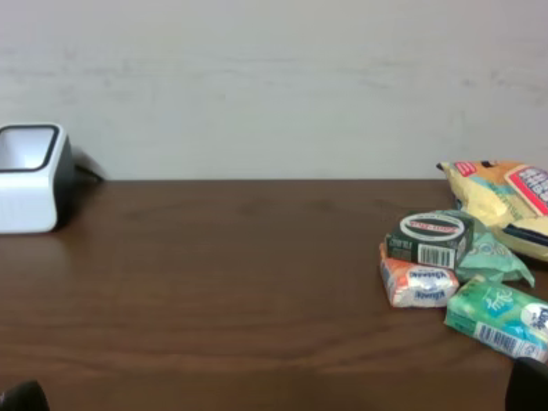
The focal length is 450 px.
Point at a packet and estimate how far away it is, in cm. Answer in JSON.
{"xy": [511, 320], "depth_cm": 32.7}
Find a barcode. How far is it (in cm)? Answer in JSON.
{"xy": [437, 256], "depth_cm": 38.4}
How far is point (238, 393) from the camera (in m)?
0.305
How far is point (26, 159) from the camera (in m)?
0.487
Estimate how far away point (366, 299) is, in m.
0.396
